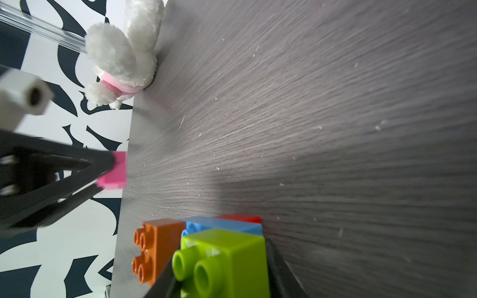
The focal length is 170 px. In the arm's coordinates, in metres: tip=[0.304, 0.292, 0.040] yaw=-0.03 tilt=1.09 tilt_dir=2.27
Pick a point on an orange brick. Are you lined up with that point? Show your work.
Orange brick: pixel (157, 247)
Going straight down, the gripper lands at: (262, 239)
Gap right in the picture ≈ -0.023 m
Gap up in the picture ≈ -0.001 m
Picture right, in the arm's axes = (cos(yaw), sin(yaw)) = (cos(-0.03), sin(-0.03)) = (1.000, -0.030)
Picture up, in the arm's axes = (-sin(yaw), cos(yaw)) = (0.030, 1.000)
Move = gap right * picture right + gap up * picture up = -0.023 * (1.000, -0.030) + (-0.001) * (0.030, 1.000) = (-0.023, 0.000) m
Goal = tip + move = (0.304, 0.292) + (-0.023, 0.000) = (0.281, 0.292) m
Distance to move = sqrt((-0.023)^2 + 0.000^2) = 0.023 m
Lined up (within 0.02 m)? 0.023 >= 0.02, so no
